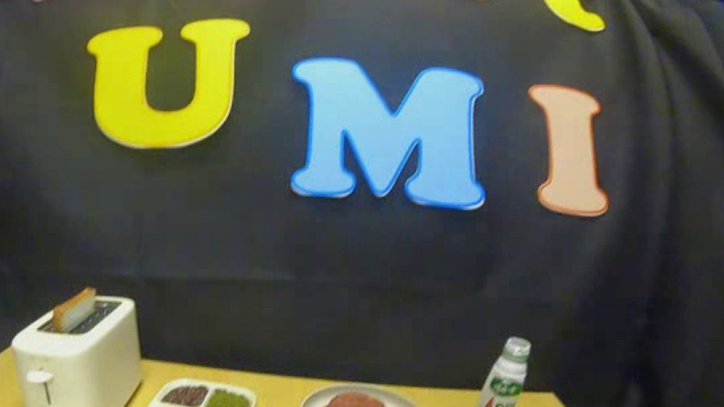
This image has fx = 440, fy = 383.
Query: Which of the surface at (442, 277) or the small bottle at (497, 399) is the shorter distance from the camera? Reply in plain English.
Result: The small bottle at (497, 399) is nearer.
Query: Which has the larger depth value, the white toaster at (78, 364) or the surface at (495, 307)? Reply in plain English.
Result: The surface at (495, 307) is more distant.
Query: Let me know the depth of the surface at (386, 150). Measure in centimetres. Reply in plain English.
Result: I'd estimate 79.4 cm.
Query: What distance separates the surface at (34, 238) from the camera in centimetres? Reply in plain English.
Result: 69.1 cm.
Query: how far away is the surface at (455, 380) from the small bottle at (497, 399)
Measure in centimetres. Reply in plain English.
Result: 30.1 cm
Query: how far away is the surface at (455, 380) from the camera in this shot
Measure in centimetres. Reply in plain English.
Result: About 81.0 cm from the camera.
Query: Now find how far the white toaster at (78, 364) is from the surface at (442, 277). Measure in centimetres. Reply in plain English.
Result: About 63.2 cm apart.
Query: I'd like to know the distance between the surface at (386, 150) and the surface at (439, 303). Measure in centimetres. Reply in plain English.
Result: That's roughly 33.0 cm.
